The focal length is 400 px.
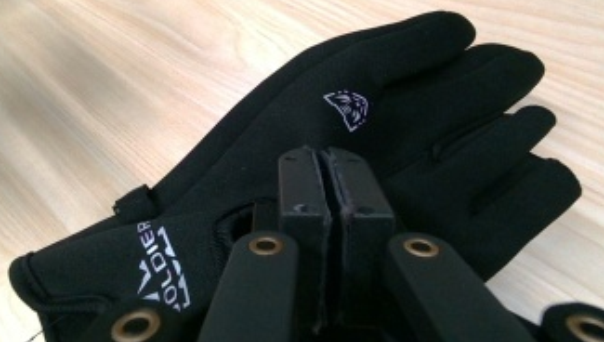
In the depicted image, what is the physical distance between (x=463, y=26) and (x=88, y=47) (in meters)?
0.225

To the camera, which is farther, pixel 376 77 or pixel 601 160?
pixel 601 160

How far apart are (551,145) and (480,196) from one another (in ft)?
0.206

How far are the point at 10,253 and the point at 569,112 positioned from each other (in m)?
0.281

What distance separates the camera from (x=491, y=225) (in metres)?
0.153

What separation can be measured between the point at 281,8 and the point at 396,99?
4.91 inches

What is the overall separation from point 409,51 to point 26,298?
17.5 centimetres

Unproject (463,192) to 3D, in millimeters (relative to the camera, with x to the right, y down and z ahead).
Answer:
(61, 8, 157)

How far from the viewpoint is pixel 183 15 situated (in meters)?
0.259

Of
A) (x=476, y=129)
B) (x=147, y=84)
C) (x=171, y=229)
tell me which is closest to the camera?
(x=171, y=229)

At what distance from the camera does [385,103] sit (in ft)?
0.547

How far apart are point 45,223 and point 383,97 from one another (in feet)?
0.571

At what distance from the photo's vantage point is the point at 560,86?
21.0 cm

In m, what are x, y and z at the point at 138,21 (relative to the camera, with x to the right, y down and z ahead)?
(-0.110, -0.101, 0.260)

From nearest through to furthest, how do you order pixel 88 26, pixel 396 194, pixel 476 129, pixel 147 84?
pixel 396 194 < pixel 476 129 < pixel 147 84 < pixel 88 26

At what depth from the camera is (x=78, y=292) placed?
135mm

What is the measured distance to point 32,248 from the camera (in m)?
0.189

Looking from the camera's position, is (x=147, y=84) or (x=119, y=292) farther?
(x=147, y=84)

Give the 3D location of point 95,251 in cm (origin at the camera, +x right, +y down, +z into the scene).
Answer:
(-7.0, 2.7, 13.3)

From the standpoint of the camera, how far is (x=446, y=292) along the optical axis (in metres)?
0.061

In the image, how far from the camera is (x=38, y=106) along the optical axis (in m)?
0.232

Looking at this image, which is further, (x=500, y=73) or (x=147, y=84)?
(x=147, y=84)

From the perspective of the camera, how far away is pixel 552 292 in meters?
0.165
